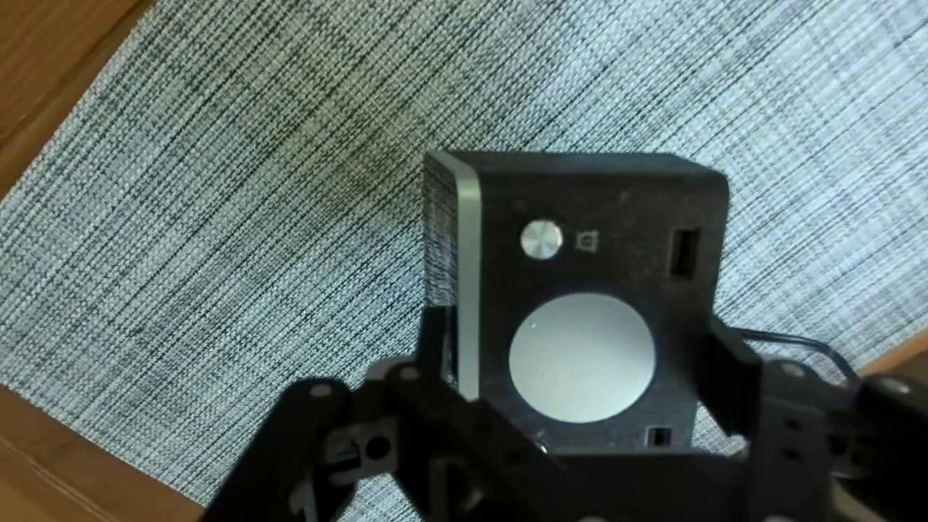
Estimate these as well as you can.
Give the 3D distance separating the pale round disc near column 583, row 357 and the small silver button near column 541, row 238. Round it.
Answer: 4 cm
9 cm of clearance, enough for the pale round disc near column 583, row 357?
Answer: yep
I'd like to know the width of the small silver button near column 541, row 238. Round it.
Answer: 1 cm
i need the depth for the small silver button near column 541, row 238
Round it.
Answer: 14 cm
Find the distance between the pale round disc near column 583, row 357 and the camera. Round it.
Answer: 14 cm
